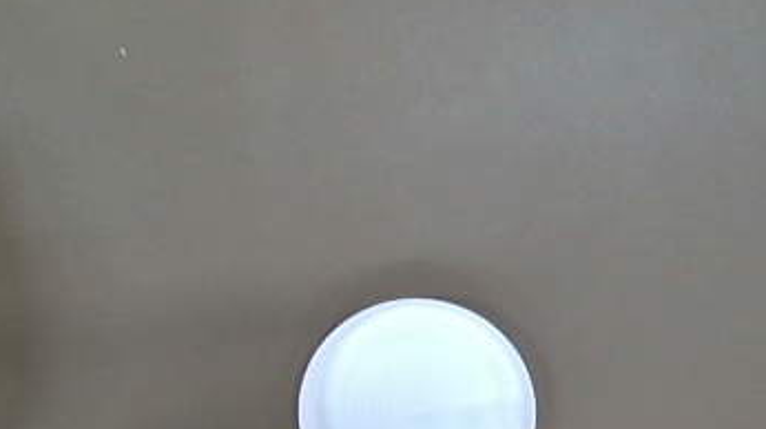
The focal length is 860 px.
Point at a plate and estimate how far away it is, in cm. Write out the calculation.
Pixel: (417, 410)
Opposite edges: (299, 412), (534, 412)
Span in pixels = 534 - 299 = 235 px
Physical span ≈ 18.3 cm
Distance = focal length × physical span / span in pixels = 860 × 18.3 / 235 = 67.0 cm
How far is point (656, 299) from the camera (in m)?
0.66
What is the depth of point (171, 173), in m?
0.65
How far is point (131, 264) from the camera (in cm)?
66.2
